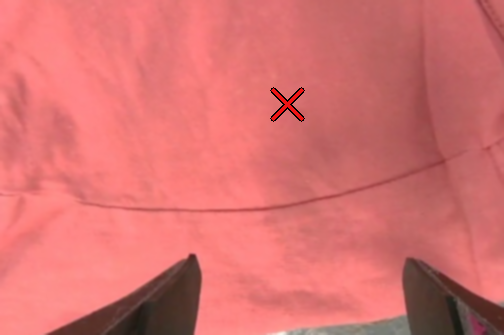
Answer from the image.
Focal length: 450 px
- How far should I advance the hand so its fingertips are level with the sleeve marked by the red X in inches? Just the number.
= 2.9
